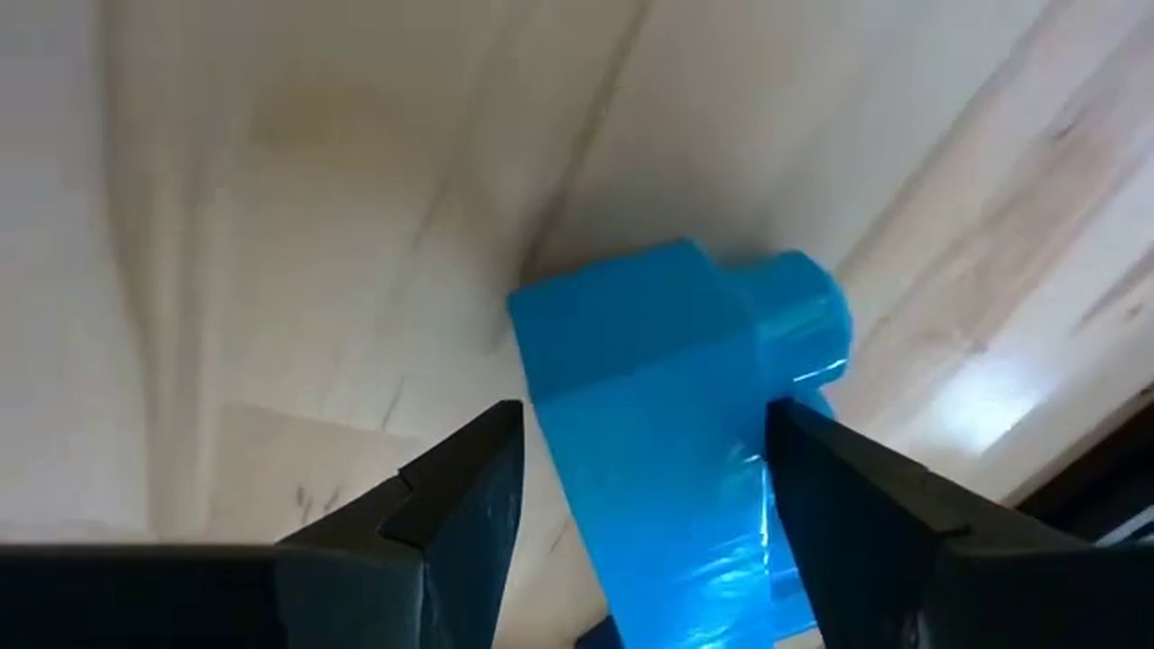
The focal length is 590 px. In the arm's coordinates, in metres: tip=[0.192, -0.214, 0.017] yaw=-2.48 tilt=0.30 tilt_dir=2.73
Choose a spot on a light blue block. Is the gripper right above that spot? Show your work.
Light blue block: pixel (677, 424)
Where the gripper would land: (644, 427)
Error right in the image ≈ 0.003 m
Error up in the image ≈ 0.008 m
Image right, in the arm's axes = (cos(yaw), sin(yaw)) = (cos(-2.48), sin(-2.48)) = (-0.789, -0.614)
Image up, in the arm's axes = (-sin(yaw), cos(yaw)) = (0.614, -0.789)
Move = error right × image right + error up × image up = 0.003 × (-0.789, -0.614) + 0.008 × (0.614, -0.789) = (0.003, -0.008) m
Goal = tip + move = (0.192, -0.214) + (0.003, -0.008) = (0.195, -0.222) m
Distance to move = √(0.003² + (-0.008)²) = 0.009 m
Lined up (within 0.02 m)? 0.009 < 0.02, so yes
